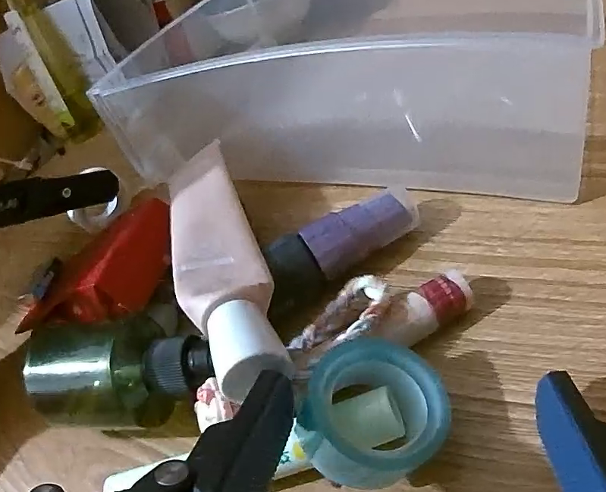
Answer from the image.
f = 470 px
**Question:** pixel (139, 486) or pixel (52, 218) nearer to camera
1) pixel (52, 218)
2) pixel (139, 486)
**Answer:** 2

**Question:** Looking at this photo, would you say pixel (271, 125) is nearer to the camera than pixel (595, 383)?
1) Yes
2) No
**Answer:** 2

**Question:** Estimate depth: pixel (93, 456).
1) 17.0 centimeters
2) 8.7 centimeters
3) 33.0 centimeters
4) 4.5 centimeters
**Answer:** 1

